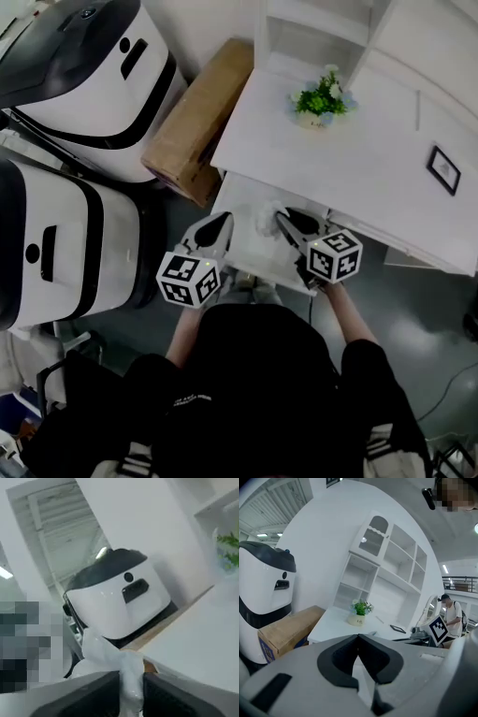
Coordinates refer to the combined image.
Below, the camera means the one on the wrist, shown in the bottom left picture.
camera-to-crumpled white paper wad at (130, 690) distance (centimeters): 9.6
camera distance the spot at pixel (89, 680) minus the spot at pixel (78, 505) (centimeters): -249.3
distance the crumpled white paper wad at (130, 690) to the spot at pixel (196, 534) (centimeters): 49.5
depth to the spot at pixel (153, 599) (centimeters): 80.8
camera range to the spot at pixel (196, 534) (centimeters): 43.0
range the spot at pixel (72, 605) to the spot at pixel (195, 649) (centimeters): 76.7
